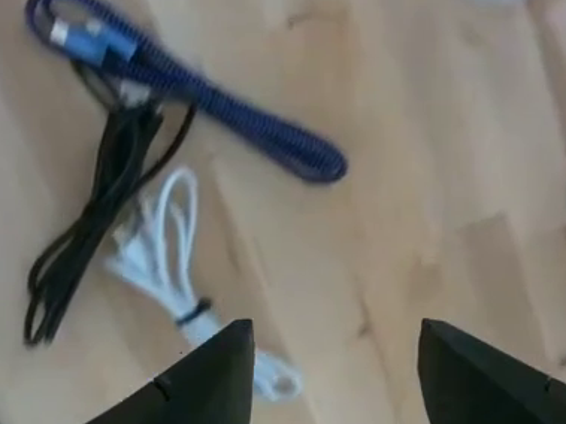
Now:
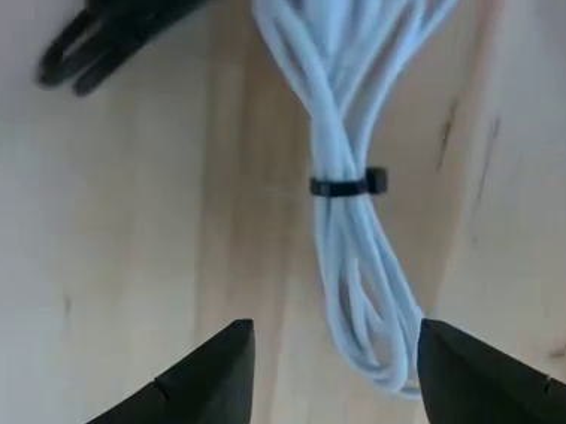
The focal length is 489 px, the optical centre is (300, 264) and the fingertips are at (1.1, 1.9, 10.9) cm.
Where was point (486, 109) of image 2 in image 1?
[245, 238]
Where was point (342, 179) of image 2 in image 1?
[186, 315]
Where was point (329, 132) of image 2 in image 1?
[166, 302]
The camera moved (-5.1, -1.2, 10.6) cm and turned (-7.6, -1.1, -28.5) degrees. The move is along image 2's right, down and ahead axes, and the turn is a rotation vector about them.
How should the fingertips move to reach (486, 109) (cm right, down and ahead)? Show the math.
In image 1: (245, 238)
Lens distortion: small
Without the rotation = (245, 238) rotated by (7.6, 1.1, 28.5) degrees = (289, 153)
Disparity in x = 289 - 486 = -197 px
Pixels from centre = 289 - 300 = -11 px
Depth = (focal length * move right - pixels from centre * move ahead) / disparity = (489 * (-5.1) - (-11) * 10.6) / (-197) = (-2493.9 - (-116.6)) / (-197) = -2377.3 / (-197) = 12.1 cm
Right of the camera = (x - centre x) * depth / focal length = (486 - 300) * 12.1 / 489 = 4.6 cm
Down from the camera = (y - centre y) * depth / focal length = (109 - 264) * 12.1 / 489 = -3.8 cm
Offset = (right, down, depth) - fingertips = (4.6, -3.8, 12.1) - (1.1, 1.9, 10.9) = (3.5, -5.7, 1.2) cm
Between the fingers? no
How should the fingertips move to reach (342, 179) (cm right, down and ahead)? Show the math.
In image 1: (186, 315)
Lens distortion: small
Without the rotation = (186, 315) rotated by (7.6, 1.1, 28.5) degrees = (201, 194)
Disparity in x = 201 - 342 = -141 px
Pixels from centre = 201 - 300 = -99 px
Depth = (focal length * move right - pixels from centre * move ahead) / disparity = (489 * (-5.1) - (-99) * 10.6) / (-141) = (-2493.9 - (-1049.4)) / (-141) = -1444.5 / (-141) = 10.2 cm
Right of the camera = (x - centre x) * depth / focal length = (342 - 300) * 10.2 / 489 = 0.9 cm
Down from the camera = (y - centre y) * depth / focal length = (179 - 264) * 10.2 / 489 = -1.8 cm
Offset = (right, down, depth) - fingertips = (0.9, -1.8, 10.2) - (1.1, 1.9, 10.9) = (-0.2, -3.7, -0.7) cm
Between the fingers? no
